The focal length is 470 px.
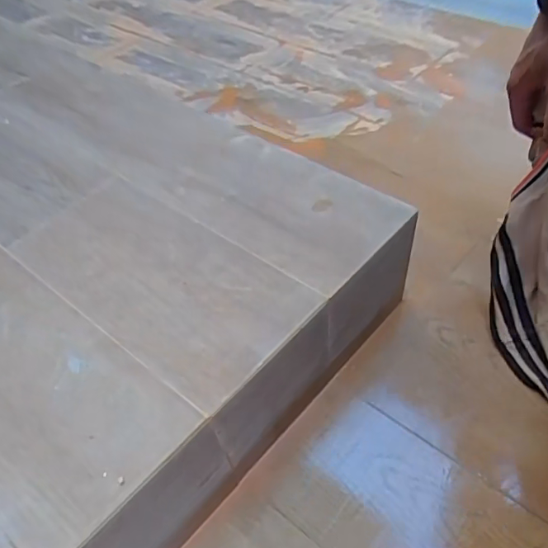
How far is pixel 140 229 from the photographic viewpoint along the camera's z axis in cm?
51.0

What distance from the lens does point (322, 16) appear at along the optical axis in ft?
3.989

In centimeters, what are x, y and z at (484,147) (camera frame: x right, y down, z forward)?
(35.7, -20.7, 83.5)

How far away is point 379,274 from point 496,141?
484 millimetres

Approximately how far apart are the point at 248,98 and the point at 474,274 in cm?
57.6

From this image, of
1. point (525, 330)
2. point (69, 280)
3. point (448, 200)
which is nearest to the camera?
point (69, 280)

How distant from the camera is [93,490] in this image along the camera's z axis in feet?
1.055

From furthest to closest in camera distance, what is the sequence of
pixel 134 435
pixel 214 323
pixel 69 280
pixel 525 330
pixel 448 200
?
pixel 448 200
pixel 525 330
pixel 69 280
pixel 214 323
pixel 134 435

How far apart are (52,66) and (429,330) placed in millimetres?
678

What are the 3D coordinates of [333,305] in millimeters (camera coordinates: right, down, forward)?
(55, 32, 430)

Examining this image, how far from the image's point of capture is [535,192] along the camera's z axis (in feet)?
1.635

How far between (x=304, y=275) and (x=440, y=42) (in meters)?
0.829

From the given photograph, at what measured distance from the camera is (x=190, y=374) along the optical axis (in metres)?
0.383

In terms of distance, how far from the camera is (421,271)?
627 mm

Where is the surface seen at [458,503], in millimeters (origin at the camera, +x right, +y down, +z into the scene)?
(178, 222, 423)

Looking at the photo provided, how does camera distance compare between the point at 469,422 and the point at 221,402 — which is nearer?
the point at 221,402

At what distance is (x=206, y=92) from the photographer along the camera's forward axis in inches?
40.03

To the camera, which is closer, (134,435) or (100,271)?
(134,435)

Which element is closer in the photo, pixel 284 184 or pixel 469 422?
pixel 469 422

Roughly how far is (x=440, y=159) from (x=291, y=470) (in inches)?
23.17

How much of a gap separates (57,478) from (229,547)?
177 millimetres

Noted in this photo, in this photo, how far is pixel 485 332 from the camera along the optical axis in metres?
0.545

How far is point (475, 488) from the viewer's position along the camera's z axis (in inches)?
16.95
